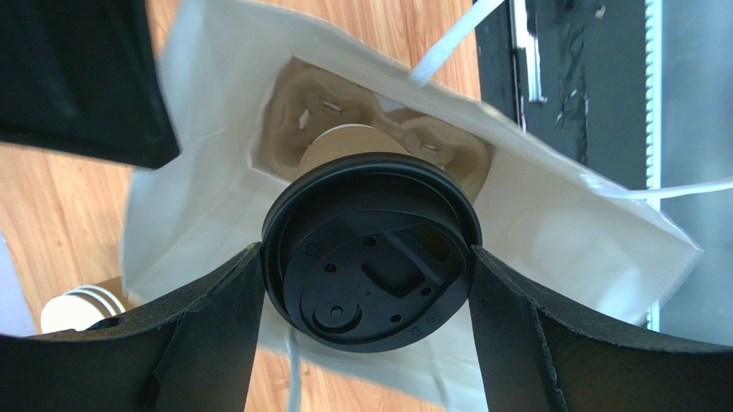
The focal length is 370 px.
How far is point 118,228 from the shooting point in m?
0.515

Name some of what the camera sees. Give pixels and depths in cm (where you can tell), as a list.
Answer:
- takeout coffee (370, 257): 13.0 cm
- white paper bag (551, 223)
- pulp cup carrier (301, 111)

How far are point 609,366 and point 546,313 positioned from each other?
0.023 m

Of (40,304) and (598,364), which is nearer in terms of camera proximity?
(598,364)

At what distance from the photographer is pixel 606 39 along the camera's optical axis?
35.7cm

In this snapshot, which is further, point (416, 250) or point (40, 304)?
point (40, 304)

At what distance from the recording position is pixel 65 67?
8.7 centimetres

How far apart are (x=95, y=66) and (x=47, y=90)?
0.040ft

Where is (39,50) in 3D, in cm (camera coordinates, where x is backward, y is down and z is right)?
(-8.1, -3.5, -7.3)

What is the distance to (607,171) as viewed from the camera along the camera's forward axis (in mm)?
383

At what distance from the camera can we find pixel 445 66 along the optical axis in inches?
15.59

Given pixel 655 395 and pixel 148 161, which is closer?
pixel 655 395

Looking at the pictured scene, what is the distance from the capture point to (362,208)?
0.120 m

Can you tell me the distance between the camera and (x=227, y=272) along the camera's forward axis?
0.111 m

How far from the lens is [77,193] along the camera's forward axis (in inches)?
20.26

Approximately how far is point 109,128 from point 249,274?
0.190 feet

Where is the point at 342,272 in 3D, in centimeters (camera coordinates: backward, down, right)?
(-13.1, 2.2, -1.0)

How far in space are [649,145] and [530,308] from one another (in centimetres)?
38.0
